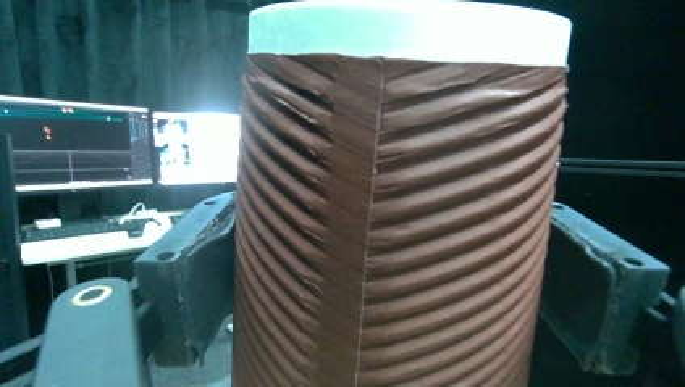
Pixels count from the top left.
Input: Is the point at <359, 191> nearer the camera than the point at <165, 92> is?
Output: yes
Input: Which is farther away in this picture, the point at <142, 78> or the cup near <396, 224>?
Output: the point at <142, 78>
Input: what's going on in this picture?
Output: a brown ribbed paper cup with a pale rim fills the middle of the view between dark gripper fingers, with computer screens on a desk and dark curtains behind.
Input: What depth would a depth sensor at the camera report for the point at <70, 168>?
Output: 4.6 feet
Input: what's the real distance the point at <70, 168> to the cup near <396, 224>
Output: 5.7 feet
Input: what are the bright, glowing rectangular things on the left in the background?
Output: computer monitors
